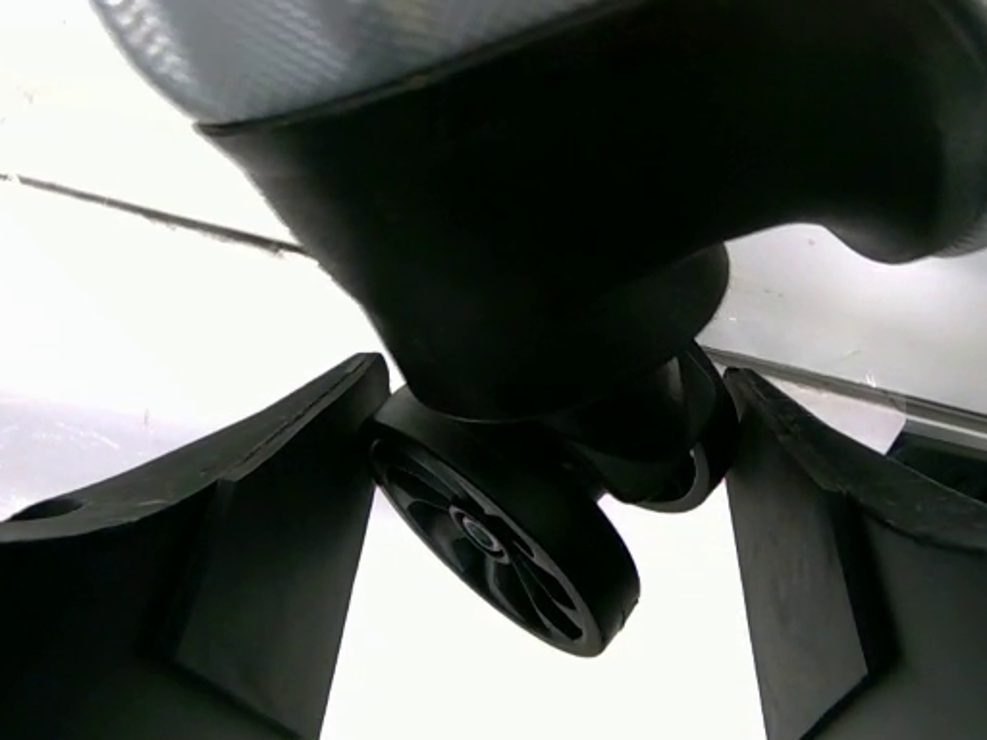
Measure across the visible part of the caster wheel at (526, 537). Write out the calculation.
True size ~ 5.0 cm
Edge pixels: (378, 419), (626, 617)
Size in the image = sqrt((626 - 378)**2 + (617 - 419)**2) = 317 px
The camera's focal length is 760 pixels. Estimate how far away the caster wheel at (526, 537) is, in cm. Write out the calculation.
Distance from the camera = focal length * true size / size in the image = 760 * 5.0 / 317 = 12.0 cm
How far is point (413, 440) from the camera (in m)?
0.113
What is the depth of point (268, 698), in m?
0.094
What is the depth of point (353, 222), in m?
0.067
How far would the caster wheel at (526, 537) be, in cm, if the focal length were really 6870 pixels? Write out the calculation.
Distance from the camera = focal length * true size / size in the image = 6870 * 5.0 / 317 = 108.4 cm
